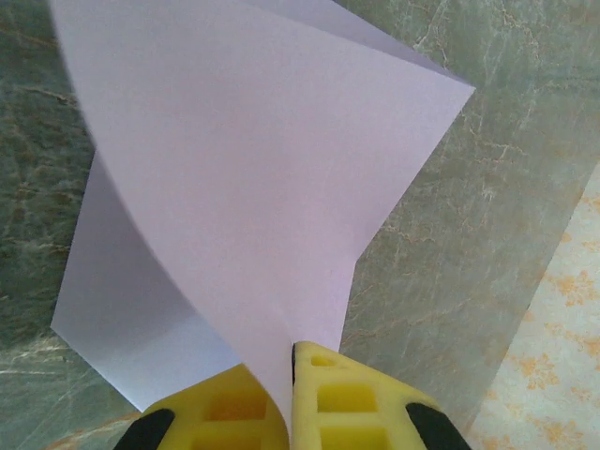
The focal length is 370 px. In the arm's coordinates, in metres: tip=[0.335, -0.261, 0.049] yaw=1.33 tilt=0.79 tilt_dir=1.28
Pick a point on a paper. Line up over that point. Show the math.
Paper: at (261, 140)
Where the gripper would land: (238, 314)
Gap right in the picture ≈ 0.016 m
Gap up in the picture ≈ 0.048 m
Picture right, in the arm's axes = (cos(yaw), sin(yaw)) = (cos(1.33), sin(1.33)) = (0.238, 0.971)
Picture up, in the arm's axes = (-sin(yaw), cos(yaw)) = (-0.971, 0.238)
Move = gap right × picture right + gap up × picture up = 0.016 × (0.238, 0.971) + 0.048 × (-0.971, 0.238) = (-0.043, 0.027) m
Goal = tip + move = (0.335, -0.261) + (-0.043, 0.027) = (0.292, -0.234) m
Length of the move = √((-0.043)² + 0.027²) = 0.051 m
Lined up to begin with (within 0.02 m)? 0.051 ≥ 0.02, so no
